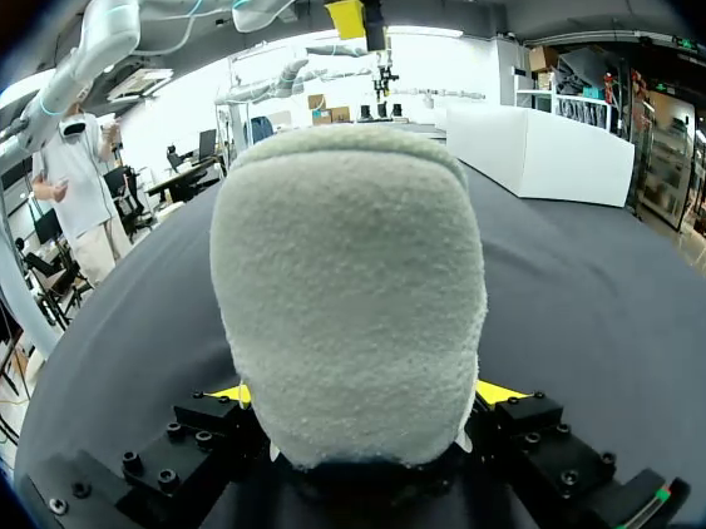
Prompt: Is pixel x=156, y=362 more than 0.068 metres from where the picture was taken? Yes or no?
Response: Yes

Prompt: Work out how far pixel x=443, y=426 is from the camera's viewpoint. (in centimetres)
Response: 6.0

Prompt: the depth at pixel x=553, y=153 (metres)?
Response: 0.285

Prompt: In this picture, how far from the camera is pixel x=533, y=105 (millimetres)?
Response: 3133

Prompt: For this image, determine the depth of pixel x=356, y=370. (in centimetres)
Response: 5.3

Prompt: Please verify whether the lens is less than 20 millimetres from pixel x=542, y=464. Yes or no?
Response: No

